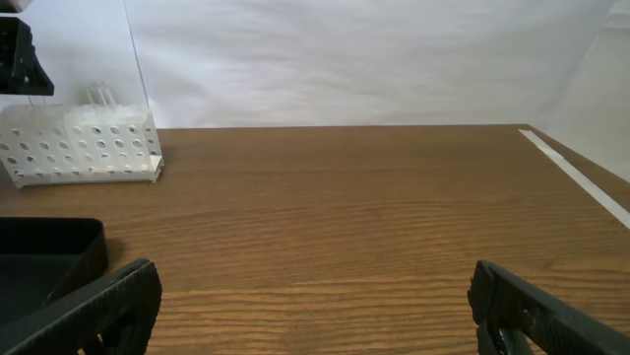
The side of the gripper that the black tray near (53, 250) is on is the left.
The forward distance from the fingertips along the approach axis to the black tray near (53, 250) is 175 millimetres.
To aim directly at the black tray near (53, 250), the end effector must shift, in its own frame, down.
